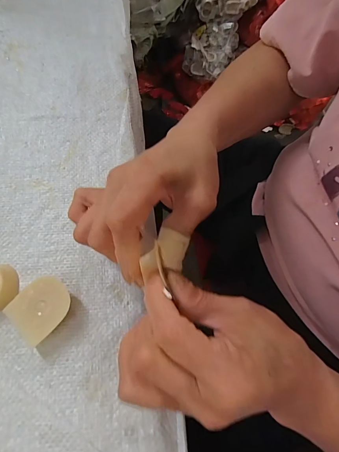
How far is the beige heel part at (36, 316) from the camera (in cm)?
23.7
